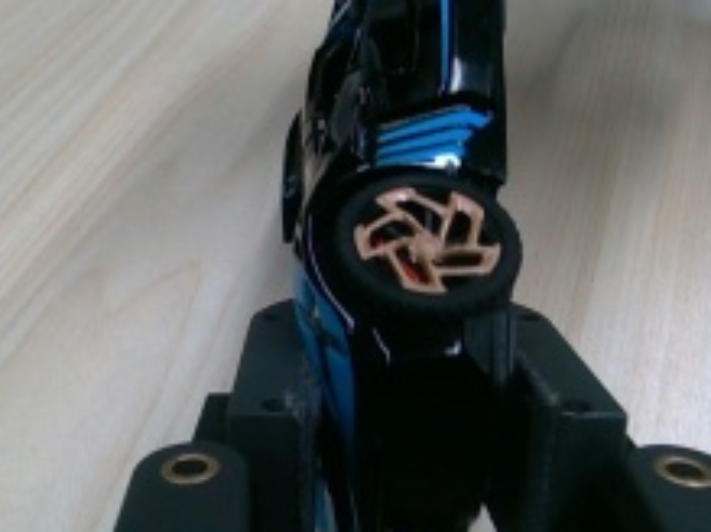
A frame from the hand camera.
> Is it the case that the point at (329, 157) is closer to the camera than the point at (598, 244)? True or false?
True
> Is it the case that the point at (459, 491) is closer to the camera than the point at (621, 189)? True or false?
True
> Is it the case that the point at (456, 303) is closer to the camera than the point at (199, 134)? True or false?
True
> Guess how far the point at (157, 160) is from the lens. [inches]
7.4 in
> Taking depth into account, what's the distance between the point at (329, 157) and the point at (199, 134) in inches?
4.7 in
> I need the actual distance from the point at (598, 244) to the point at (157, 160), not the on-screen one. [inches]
4.5 in
